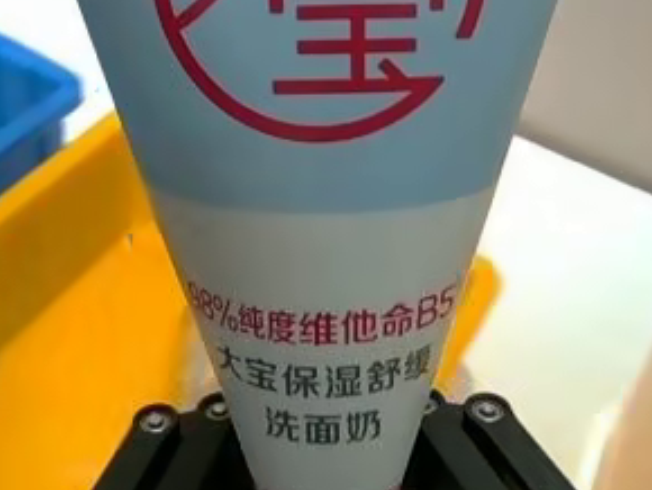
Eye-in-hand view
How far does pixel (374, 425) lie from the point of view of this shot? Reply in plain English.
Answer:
Along the camera's viewing axis, pixel (374, 425) is 125 mm out.
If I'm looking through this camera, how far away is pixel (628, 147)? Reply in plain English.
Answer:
Pixel (628, 147) lies at roughly 519 mm from the camera.
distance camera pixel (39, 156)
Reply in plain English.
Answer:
From where the picture was taken, pixel (39, 156) is about 382 mm away.
